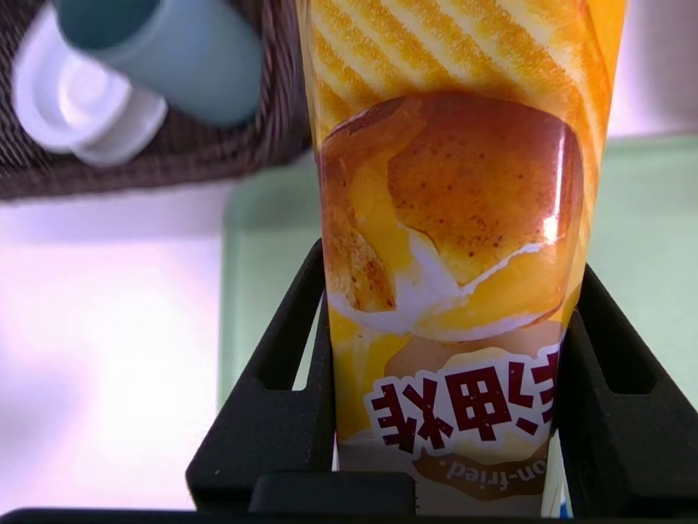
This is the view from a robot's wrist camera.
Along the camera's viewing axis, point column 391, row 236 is 0.083 m out.
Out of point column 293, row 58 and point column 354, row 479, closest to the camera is point column 354, row 479.
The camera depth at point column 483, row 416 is 0.089 m.
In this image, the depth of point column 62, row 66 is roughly 0.370 m.
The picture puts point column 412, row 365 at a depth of 0.089 m.
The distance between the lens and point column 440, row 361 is 0.087 m.
